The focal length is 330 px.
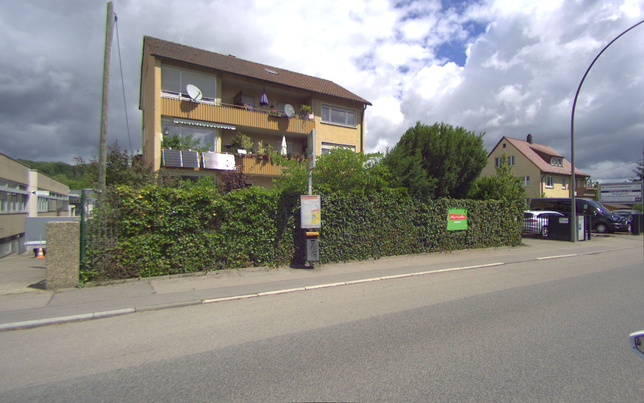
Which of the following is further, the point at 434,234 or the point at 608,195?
the point at 608,195

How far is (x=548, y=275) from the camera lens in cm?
791

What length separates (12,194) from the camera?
21.2 m

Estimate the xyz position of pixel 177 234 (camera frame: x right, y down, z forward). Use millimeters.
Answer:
(-3305, 671, 7443)

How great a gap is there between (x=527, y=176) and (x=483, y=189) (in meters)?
33.9

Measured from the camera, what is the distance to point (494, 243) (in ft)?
44.9

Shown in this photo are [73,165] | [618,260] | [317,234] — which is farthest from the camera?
[73,165]

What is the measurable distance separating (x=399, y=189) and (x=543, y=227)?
1173 cm

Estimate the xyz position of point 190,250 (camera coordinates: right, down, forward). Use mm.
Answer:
(-3056, 1010, 7512)

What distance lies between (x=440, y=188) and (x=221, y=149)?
14.0m

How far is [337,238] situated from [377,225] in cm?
152

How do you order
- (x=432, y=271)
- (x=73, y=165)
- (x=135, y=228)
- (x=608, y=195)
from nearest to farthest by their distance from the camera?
(x=135, y=228)
(x=432, y=271)
(x=73, y=165)
(x=608, y=195)

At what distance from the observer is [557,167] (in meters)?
44.4

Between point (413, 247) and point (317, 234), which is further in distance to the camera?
point (413, 247)

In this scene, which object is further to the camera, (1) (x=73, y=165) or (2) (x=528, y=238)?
(2) (x=528, y=238)

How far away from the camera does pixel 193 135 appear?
62.4ft

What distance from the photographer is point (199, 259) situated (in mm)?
7612

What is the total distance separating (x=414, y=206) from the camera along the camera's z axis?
37.0 feet

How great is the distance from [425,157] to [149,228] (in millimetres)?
9191

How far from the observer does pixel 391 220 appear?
1065 centimetres

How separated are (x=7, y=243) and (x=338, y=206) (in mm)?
22525

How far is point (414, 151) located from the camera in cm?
1204

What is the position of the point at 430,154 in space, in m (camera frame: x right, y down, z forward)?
(3.78, -1.69, 11.78)
